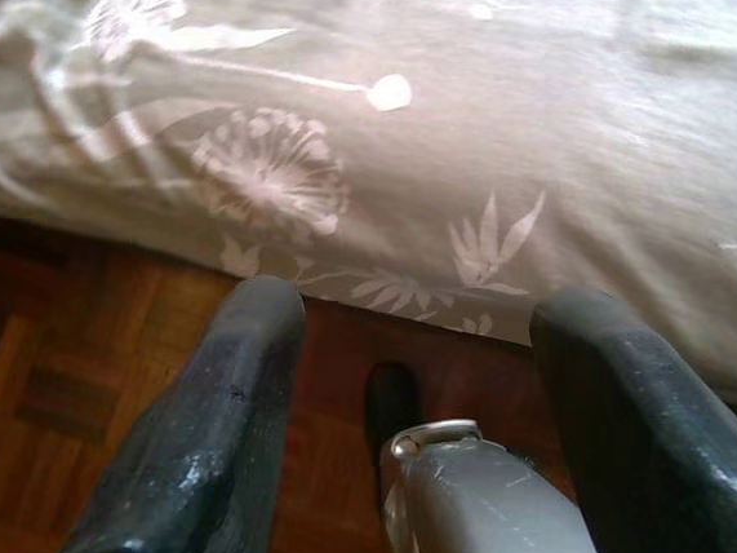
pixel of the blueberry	Can't see any blueberry.
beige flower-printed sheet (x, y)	x=483, y=138
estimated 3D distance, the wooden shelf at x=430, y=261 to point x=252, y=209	Can't see any wooden shelf.
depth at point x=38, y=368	74.3 cm.
